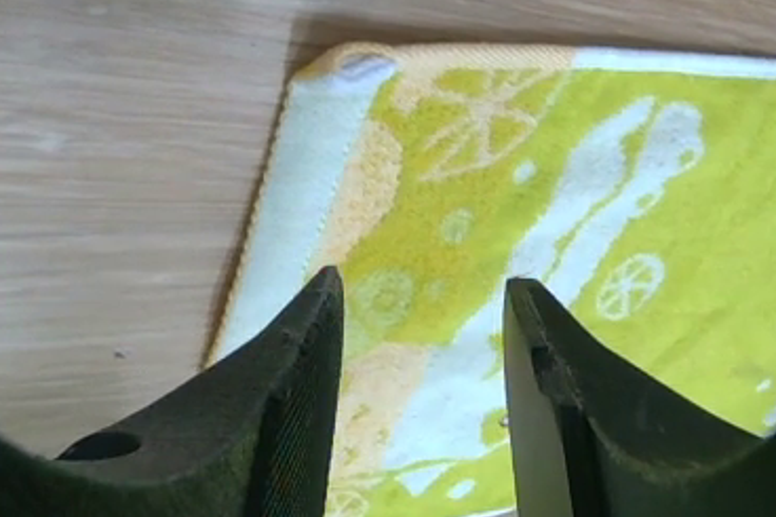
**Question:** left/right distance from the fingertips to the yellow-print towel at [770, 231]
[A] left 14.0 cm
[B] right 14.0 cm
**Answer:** B

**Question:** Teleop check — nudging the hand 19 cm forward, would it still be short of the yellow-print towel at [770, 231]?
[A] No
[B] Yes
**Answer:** A

